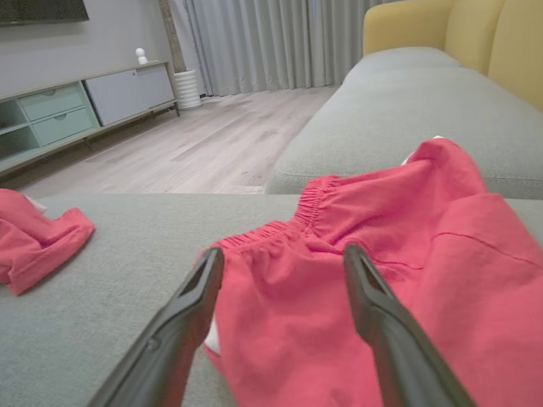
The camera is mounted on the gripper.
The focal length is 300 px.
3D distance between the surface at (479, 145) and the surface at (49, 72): 2.73 m
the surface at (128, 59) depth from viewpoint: 2.86 m
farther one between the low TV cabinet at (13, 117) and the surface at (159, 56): The surface at (159, 56)
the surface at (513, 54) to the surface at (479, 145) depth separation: 0.47 m
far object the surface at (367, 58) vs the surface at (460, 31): The surface at (367, 58)
